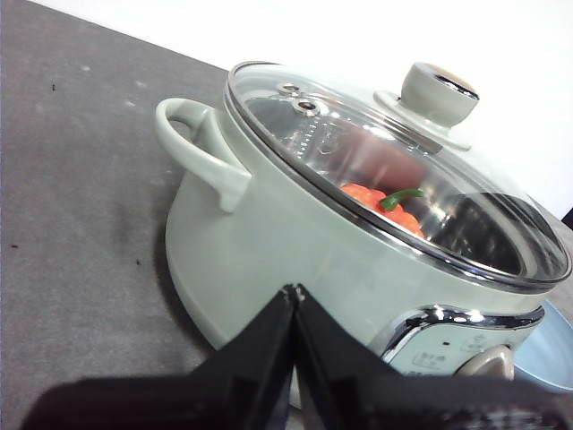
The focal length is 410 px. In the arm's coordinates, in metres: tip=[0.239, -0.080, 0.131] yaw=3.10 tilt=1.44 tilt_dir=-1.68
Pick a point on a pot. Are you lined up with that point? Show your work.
Pot: at (267, 214)
Going straight down, the gripper lands: below the picture
Gap right in the picture ≈ -0.009 m
Gap up in the picture ≈ 0.065 m
Picture right, in the arm's axes = (cos(yaw), sin(yaw)) = (cos(3.10), sin(3.10)) = (-0.999, 0.042)
Picture up, in the arm's axes = (-sin(yaw), cos(yaw)) = (-0.042, -0.999)
Move = gap right × picture right + gap up × picture up = -0.009 × (-0.999, 0.042) + 0.065 × (-0.042, -0.999) = (0.006, -0.065) m
Goal = tip + move = (0.239, -0.080) + (0.006, -0.065) = (0.245, -0.145) m
Distance to move = √(0.006² + (-0.065)²) = 0.065 m
Lined up (within 0.02 m)? 0.065 ≥ 0.02, so no
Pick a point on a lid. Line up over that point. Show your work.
Lid: at (484, 232)
Going straight down, the gripper lands: below the picture
Gap right in the picture ≈ 0.155 m
Gap up in the picture ≈ 0.152 m
Picture right, in the arm's axes = (cos(yaw), sin(yaw)) = (cos(3.10), sin(3.10)) = (-0.999, 0.042)
Picture up, in the arm's axes = (-sin(yaw), cos(yaw)) = (-0.042, -0.999)
Move = gap right × picture right + gap up × picture up = 0.155 × (-0.999, 0.042) + 0.152 × (-0.042, -0.999) = (-0.161, -0.145) m
Goal = tip + move = (0.239, -0.080) + (-0.161, -0.145) = (0.078, -0.225) m
Distance to move = √((-0.161)² + (-0.145)²) = 0.217 m
Already lined up (within 0.02 m)? 0.217 ≥ 0.02, so no
